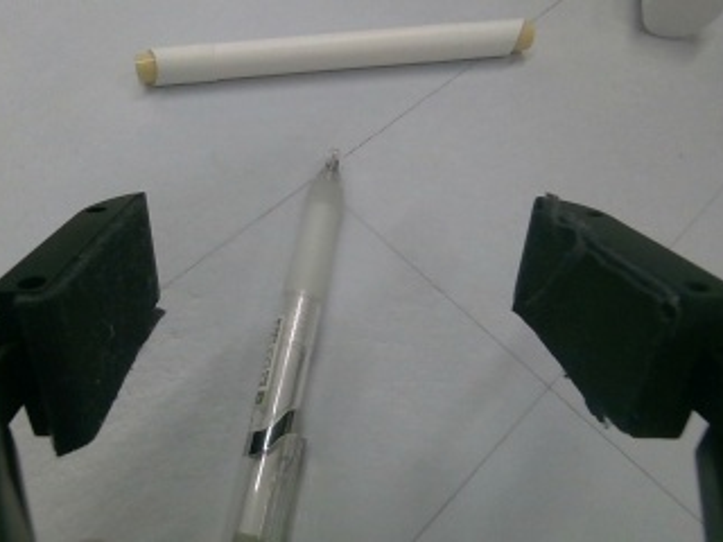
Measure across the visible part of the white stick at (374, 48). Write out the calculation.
True span ≈ 14.6 cm
Endpoints: (136, 69), (535, 35)
Span in the image = √((535 - 136)² + (69 - 35)²) = 400 px
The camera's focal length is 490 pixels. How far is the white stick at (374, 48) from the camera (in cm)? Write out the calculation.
Depth = focal length × true span / span in the image = 490 × 14.6 / 400 = 17.9 cm
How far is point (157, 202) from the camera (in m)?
0.16
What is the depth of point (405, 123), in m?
0.17
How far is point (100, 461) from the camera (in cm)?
12.1
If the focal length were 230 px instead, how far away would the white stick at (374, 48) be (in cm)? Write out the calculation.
Depth = focal length × true span / span in the image = 230 × 14.6 / 400 = 8.4 cm
